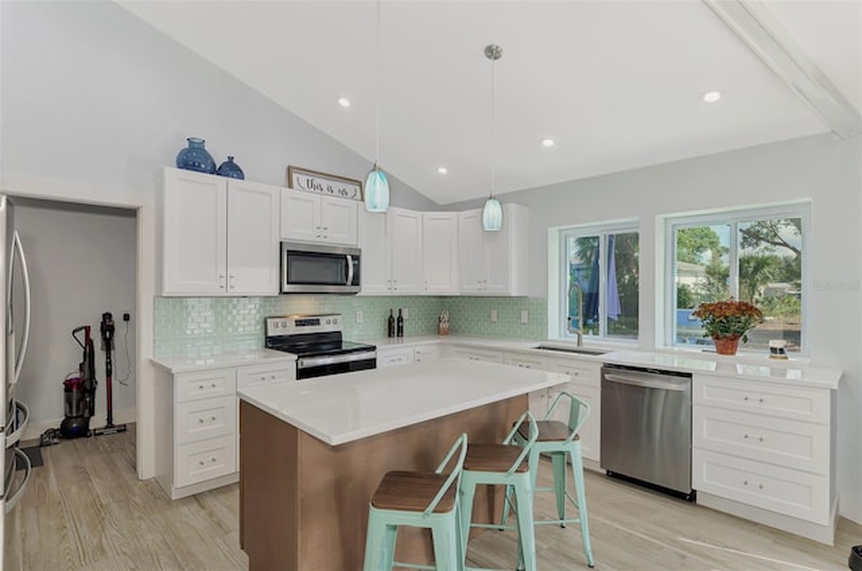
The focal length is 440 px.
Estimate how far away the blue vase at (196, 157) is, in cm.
335.4
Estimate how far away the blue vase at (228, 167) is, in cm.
351.2
